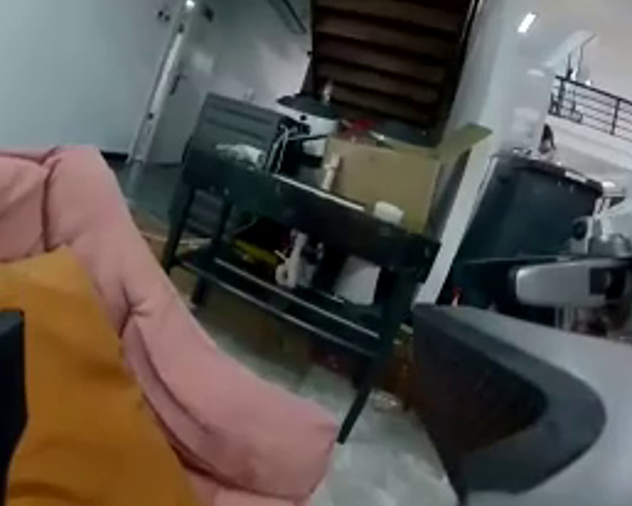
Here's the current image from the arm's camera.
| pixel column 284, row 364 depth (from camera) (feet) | 6.3 |
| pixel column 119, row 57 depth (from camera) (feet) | 8.3 |
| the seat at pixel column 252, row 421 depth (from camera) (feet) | 2.1 |
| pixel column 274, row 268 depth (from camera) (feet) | 6.1 |
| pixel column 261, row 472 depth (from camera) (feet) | 2.0 |
